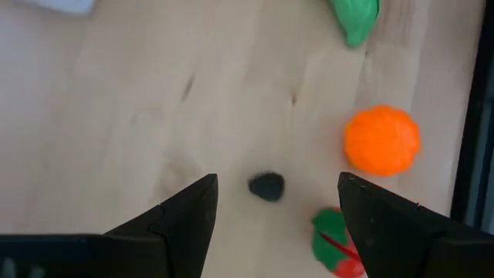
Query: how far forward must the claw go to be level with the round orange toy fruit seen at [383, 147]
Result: Looks like 5.0 centimeters.
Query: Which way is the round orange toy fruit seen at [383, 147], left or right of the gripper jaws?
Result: Should be right.
